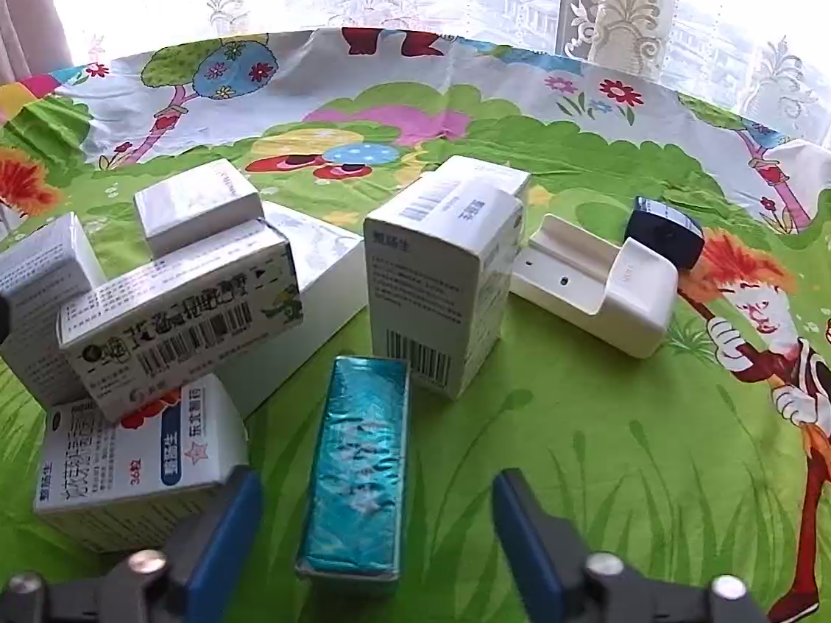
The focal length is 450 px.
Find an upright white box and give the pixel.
439,280
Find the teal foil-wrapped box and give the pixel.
360,467
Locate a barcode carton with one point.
183,327
